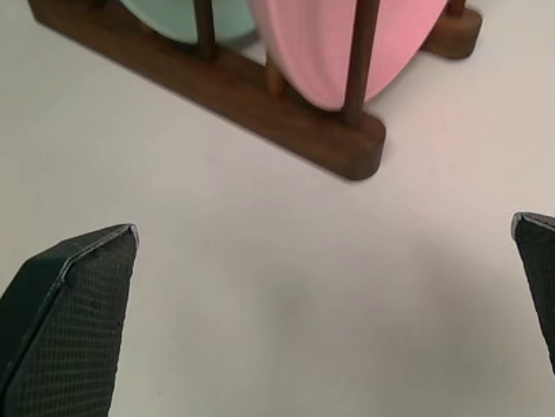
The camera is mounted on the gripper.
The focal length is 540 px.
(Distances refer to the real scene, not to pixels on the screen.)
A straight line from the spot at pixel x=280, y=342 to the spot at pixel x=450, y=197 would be 0.090 meters long.
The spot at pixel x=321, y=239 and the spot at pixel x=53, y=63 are 0.166 meters apart.
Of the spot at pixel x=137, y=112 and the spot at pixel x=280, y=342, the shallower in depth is the spot at pixel x=280, y=342.
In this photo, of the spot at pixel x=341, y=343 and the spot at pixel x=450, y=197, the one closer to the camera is the spot at pixel x=341, y=343.
